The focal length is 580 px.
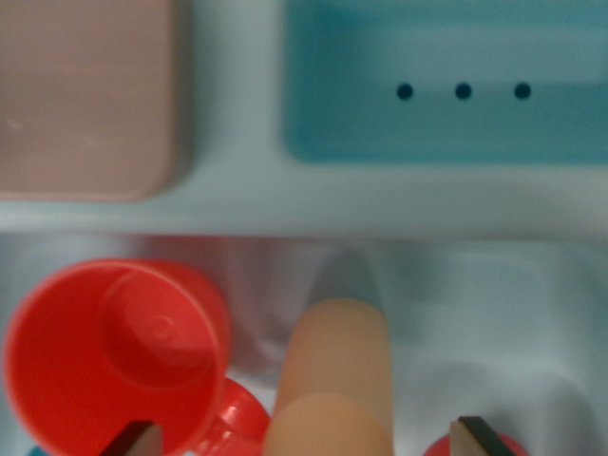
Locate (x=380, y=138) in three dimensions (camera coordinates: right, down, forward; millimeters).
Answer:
(21, -27, 166)

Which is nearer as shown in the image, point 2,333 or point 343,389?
point 343,389

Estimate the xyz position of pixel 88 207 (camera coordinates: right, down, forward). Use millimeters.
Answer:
(-46, -6, 123)

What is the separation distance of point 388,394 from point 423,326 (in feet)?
0.206

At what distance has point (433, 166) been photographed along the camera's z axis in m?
0.127

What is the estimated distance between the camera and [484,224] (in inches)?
5.01

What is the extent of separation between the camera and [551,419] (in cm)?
19.0

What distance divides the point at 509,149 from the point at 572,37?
33 millimetres

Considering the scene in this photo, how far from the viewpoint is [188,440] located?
0.149 m

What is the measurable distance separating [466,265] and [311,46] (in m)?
0.086

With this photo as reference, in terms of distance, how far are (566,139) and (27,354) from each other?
0.159 meters

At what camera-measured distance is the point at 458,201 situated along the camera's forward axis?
0.415 ft

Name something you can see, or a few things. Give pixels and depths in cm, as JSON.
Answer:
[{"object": "detergent", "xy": [334, 366], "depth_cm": 13.3}, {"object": "red cup", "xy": [114, 351], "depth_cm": 19.0}, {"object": "teal basin", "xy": [447, 142], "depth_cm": 16.5}, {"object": "tan board", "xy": [86, 95], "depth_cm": 11.1}, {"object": "white sink", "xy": [494, 314], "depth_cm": 18.9}]

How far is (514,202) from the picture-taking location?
126 millimetres

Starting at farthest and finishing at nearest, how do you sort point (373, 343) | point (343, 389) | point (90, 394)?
point (90, 394), point (373, 343), point (343, 389)

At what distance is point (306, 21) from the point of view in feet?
0.447

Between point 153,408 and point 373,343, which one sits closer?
point 373,343

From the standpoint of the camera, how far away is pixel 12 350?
5.96 inches
